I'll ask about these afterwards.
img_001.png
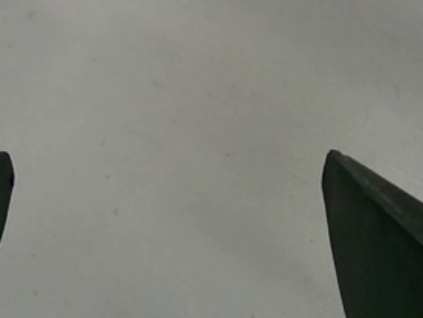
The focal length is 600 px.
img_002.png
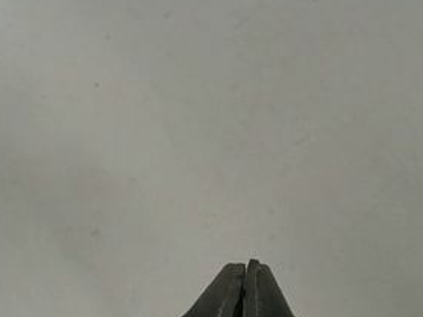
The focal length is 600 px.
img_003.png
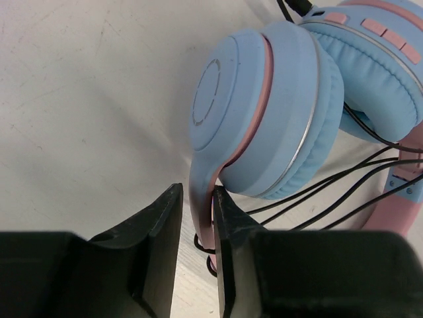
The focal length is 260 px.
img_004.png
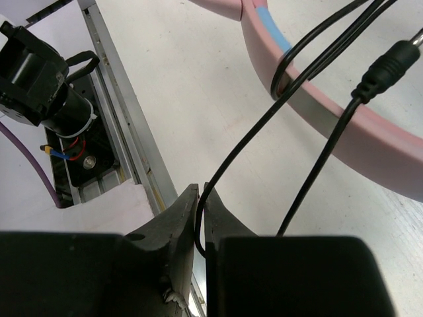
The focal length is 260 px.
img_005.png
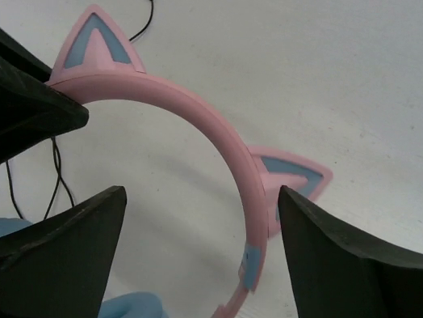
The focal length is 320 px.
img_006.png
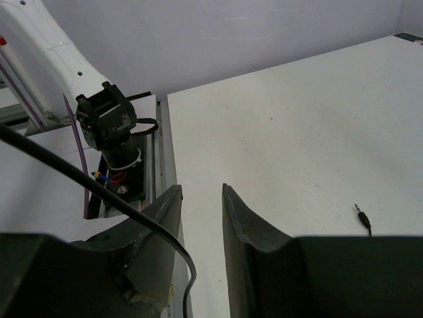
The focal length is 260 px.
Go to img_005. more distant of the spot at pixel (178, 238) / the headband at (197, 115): spot at pixel (178, 238)
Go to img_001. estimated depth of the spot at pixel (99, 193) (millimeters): 367
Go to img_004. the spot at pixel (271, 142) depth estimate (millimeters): 302
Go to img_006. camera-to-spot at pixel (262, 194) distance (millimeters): 382
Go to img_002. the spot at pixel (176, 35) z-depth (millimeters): 483
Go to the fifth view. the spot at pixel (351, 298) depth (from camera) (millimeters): 75
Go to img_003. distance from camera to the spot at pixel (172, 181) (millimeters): 181
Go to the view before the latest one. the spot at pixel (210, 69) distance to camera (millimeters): 373
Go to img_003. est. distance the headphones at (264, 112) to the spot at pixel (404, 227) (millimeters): 186
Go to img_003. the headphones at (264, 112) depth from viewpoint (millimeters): 103
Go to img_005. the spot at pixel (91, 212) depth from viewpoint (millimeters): 110
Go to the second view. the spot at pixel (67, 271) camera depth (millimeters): 402
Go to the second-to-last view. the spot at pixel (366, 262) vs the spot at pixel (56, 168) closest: spot at pixel (366, 262)
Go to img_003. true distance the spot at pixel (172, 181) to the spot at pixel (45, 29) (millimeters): 118
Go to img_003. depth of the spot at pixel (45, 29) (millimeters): 147
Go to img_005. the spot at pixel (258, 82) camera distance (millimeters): 355
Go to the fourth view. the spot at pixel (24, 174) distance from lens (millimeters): 385
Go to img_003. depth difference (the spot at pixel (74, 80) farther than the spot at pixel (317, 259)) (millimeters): 123
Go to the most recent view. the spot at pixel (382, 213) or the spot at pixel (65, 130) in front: spot at pixel (382, 213)
